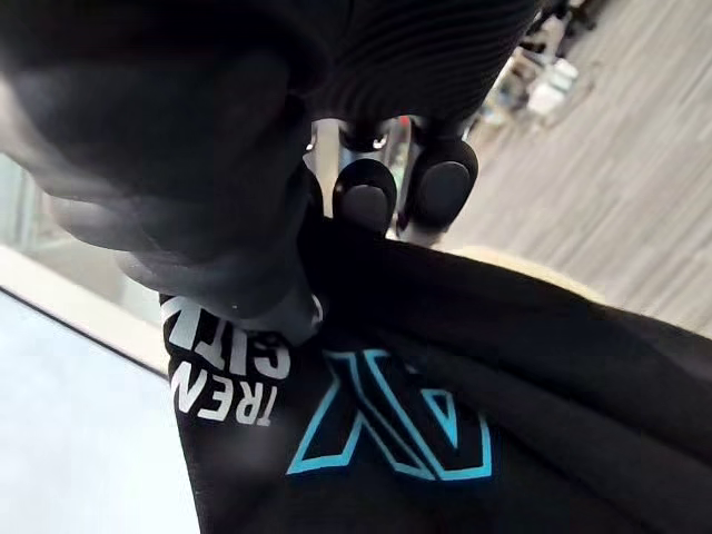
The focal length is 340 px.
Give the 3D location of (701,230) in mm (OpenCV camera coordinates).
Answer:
(981, -138, 912)

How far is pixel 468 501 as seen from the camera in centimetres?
8.4

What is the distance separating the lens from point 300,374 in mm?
97

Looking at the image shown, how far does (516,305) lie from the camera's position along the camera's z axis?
99mm

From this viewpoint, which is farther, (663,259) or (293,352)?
(663,259)

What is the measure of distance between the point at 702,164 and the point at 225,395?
1491 mm

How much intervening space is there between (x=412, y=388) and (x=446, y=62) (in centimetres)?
8.0

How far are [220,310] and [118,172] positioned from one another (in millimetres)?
42

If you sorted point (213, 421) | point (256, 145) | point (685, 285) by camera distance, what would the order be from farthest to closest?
point (685, 285), point (213, 421), point (256, 145)

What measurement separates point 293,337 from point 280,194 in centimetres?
4.9

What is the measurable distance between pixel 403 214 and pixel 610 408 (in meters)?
0.09

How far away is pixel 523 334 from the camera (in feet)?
0.31

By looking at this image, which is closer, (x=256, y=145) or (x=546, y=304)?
(x=256, y=145)

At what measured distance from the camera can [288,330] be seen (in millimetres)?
96

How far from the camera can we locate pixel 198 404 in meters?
0.09

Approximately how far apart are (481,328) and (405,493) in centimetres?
4.7

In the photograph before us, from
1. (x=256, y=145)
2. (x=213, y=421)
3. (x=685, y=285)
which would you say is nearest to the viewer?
(x=256, y=145)

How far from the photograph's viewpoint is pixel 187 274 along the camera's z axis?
0.07 meters

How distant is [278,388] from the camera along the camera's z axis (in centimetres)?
9.3

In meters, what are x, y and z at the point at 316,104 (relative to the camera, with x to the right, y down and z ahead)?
(-0.007, -0.041, 0.077)

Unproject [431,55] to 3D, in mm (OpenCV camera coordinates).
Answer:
(17, -47, 69)

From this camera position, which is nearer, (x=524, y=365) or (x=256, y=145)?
(x=256, y=145)

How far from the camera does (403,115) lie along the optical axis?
8.7 cm
